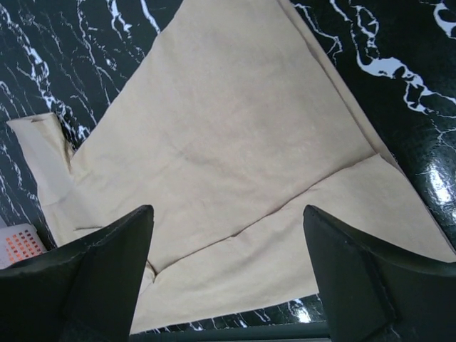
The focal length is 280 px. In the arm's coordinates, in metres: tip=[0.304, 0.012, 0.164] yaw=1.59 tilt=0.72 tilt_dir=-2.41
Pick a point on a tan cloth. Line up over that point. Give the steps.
Tan cloth: pixel (230, 132)
Spot straight below the gripper: (305, 147)
Gap right in the image ≈ -0.083 m
Gap up in the image ≈ 0.008 m
Image right, in the arm's axes = (cos(yaw), sin(yaw)) = (cos(1.59), sin(1.59)) = (-0.019, 1.000)
Image up, in the arm's axes = (-sin(yaw), cos(yaw)) = (-1.000, -0.019)
Move = gap right × image right + gap up × image up = -0.083 × (-0.019, 1.000) + 0.008 × (-1.000, -0.019) = (-0.006, -0.083) m
Goal = tip + move = (0.304, 0.012) + (-0.006, -0.083) = (0.298, -0.071) m
Length of the move = √((-0.006)² + (-0.083)²) = 0.083 m
Lined up to begin with (within 0.02 m)? 0.083 ≥ 0.02, so no
